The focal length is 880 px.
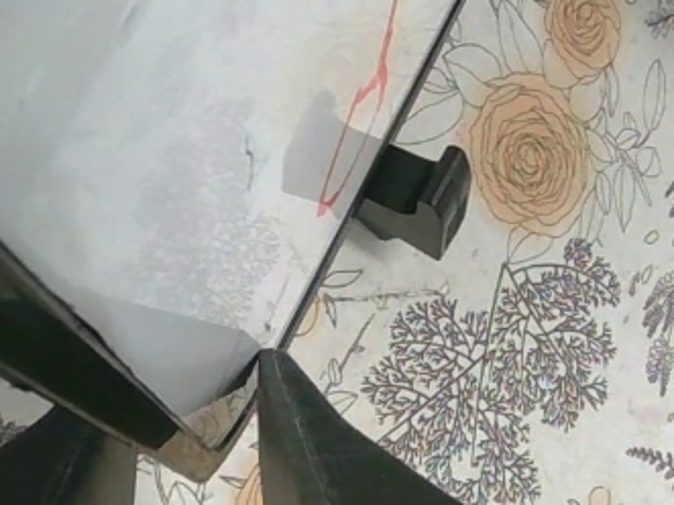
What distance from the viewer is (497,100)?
0.225 metres

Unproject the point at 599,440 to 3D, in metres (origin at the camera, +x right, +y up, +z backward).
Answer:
(0.066, -0.048, -0.236)

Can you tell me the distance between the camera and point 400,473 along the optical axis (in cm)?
9.3

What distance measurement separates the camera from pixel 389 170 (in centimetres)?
17.6

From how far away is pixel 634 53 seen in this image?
251mm

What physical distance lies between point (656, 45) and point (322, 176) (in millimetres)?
156

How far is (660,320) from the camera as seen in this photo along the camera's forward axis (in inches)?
9.86

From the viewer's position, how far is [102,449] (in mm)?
97

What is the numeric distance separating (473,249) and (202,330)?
4.55 inches

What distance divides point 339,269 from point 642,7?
123 millimetres

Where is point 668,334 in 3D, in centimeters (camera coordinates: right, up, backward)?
(8.9, -2.2, -25.2)

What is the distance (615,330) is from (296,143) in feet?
0.488

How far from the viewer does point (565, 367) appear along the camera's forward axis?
0.231 metres

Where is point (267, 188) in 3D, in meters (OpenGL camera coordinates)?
(-0.010, 0.009, -0.117)

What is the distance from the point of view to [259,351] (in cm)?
13.9

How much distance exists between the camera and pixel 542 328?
228 millimetres
